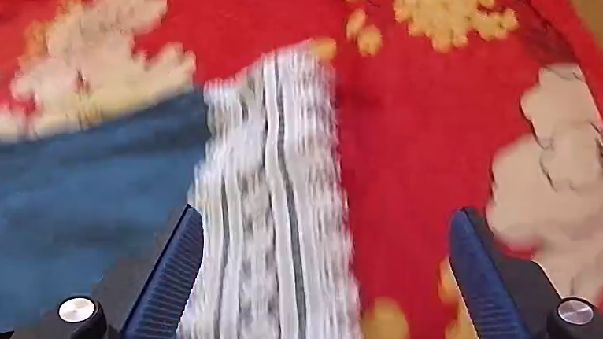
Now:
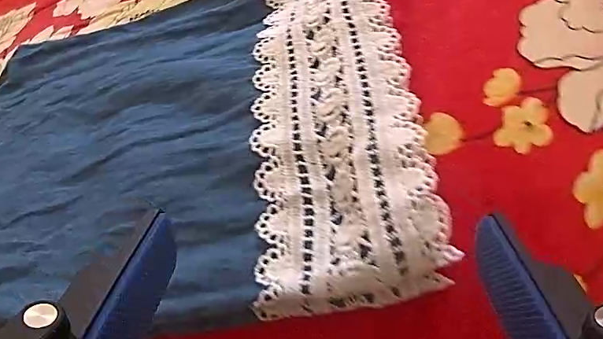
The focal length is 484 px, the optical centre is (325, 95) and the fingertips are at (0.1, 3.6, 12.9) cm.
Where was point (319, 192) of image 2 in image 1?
out of view
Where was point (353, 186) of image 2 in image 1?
out of view
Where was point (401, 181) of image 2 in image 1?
out of view
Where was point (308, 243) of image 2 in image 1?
out of view
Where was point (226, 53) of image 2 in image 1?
[165, 187]
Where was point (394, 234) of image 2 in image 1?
out of view
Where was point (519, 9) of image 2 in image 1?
[493, 156]
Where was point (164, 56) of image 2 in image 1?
[108, 180]
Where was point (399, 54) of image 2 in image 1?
[341, 225]
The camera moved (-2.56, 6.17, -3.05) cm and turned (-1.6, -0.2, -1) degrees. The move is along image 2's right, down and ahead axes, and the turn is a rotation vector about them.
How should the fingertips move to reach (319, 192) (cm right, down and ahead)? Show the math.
Match in image 1: out of view, so can't triangulate
Depth by eye ≈ 17.4 cm
Right of the camera = (x - centre x) × depth / focal length = (319 - 325) × 17.4 / 484 = -0.2 cm
Down from the camera = (y - centre y) × depth / focal length = (192 - 95) × 17.4 / 484 = 3.5 cm
Offset = (right, down, depth) - fingertips = (-0.2, 3.5, 17.4) - (0.1, 3.6, 12.9) = (-0.3, -0.1, 4.5) cm
Between the fingers? no
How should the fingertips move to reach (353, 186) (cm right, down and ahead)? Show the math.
Match in image 1: out of view, so can't triangulate
Depth by eye ≈ 16.4 cm
Right of the camera = (x - centre x) × depth / focal length = (353 - 325) × 16.4 / 484 = 0.9 cm
Down from the camera = (y - centre y) × depth / focal length = (186 - 95) × 16.4 / 484 = 3.1 cm
Offset = (right, down, depth) - fingertips = (0.9, 3.1, 16.4) - (0.1, 3.6, 12.9) = (0.8, -0.5, 3.5) cm
Between the fingers? no
